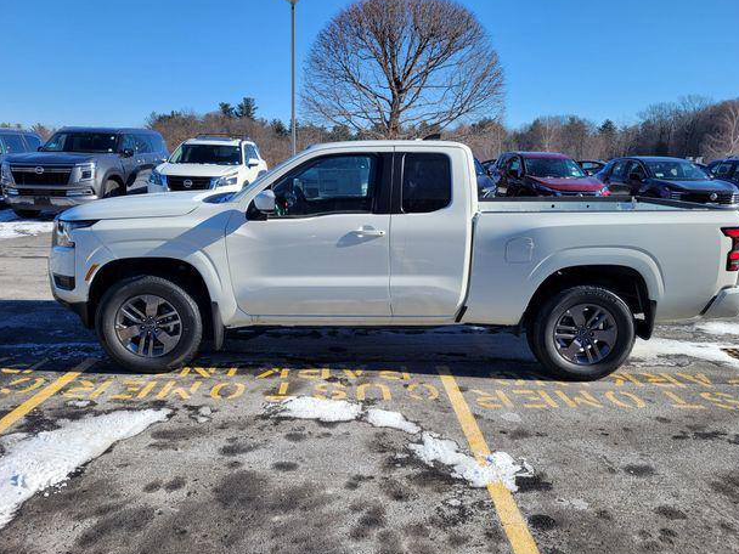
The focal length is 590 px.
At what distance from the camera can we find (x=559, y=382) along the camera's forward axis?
15.7 feet

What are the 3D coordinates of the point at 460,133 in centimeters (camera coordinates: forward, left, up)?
(3467, -528, 841)

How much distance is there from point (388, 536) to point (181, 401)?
209 cm

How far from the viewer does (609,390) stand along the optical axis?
4.62 metres

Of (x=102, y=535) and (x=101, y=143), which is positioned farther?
(x=101, y=143)

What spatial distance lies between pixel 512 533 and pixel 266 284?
256 centimetres

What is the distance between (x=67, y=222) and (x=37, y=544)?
2674mm

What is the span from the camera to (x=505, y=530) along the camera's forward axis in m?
2.82

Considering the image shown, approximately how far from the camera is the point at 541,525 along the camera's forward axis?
113 inches

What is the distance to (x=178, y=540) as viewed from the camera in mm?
2700

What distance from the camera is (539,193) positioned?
14311 millimetres

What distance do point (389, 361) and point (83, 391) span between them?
8.00ft

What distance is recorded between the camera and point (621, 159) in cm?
1657

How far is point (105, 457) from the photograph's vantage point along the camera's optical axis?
3.44m

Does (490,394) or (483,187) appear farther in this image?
(483,187)

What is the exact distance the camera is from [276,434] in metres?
3.79

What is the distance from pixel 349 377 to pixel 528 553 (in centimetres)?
233

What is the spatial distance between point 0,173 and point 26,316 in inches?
410

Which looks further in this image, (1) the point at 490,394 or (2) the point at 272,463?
(1) the point at 490,394

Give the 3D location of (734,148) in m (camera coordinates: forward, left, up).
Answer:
(65.72, -40.27, 14.15)

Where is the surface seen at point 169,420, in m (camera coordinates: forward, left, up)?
(3.94, 1.33, -0.96)

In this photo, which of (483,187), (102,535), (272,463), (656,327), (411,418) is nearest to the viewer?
(102,535)

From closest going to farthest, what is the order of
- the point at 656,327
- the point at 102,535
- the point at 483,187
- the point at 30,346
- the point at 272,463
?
the point at 102,535
the point at 272,463
the point at 30,346
the point at 656,327
the point at 483,187
